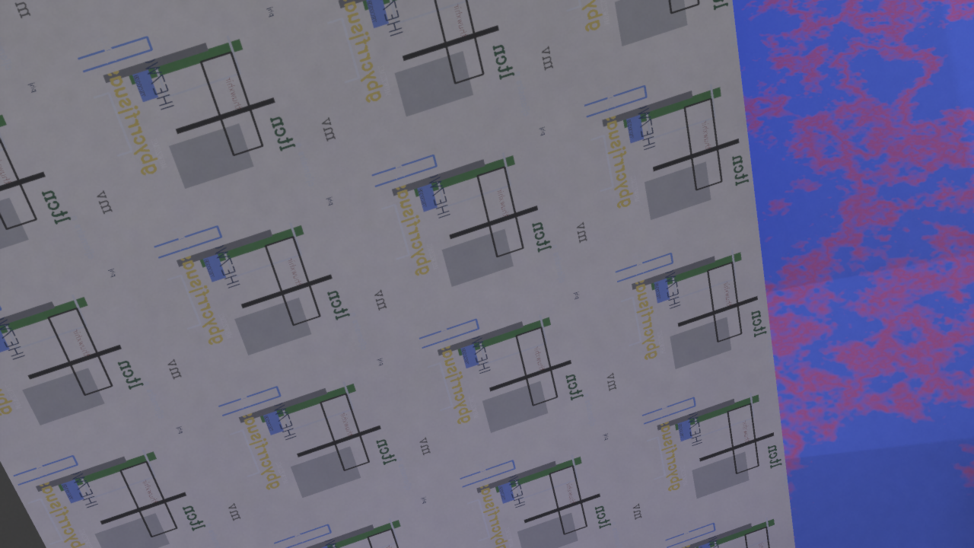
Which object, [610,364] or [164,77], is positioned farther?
[610,364]

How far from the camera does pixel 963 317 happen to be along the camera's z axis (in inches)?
24.77

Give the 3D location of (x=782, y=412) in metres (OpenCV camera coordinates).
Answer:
(0.101, 0.047, 0.611)

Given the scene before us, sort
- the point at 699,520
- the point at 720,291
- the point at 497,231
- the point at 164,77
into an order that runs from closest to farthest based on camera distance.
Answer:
the point at 164,77 → the point at 497,231 → the point at 720,291 → the point at 699,520

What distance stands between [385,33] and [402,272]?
0.068 metres

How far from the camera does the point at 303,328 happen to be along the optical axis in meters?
0.442

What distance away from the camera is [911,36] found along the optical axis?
29.90 inches

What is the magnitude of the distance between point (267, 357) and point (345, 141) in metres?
0.064

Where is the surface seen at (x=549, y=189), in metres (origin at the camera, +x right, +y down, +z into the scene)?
(0.015, -0.021, 0.438)

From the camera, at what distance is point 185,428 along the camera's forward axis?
45.1cm

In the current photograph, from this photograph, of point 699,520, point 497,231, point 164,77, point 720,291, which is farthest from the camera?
point 699,520

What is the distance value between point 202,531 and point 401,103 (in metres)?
0.137

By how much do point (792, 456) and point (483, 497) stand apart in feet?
0.469

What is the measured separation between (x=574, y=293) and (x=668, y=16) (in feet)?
0.265

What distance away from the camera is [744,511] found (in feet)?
1.741

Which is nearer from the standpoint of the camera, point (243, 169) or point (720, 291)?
point (243, 169)

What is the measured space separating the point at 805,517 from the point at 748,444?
0.241 ft

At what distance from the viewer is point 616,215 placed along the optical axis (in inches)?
17.66

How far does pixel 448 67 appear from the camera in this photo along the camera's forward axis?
408 mm

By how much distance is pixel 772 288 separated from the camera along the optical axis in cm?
65.8

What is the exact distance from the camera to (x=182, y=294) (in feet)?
1.397

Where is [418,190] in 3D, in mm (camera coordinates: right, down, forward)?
(-16, -20, 427)

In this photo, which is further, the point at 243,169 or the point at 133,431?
the point at 133,431
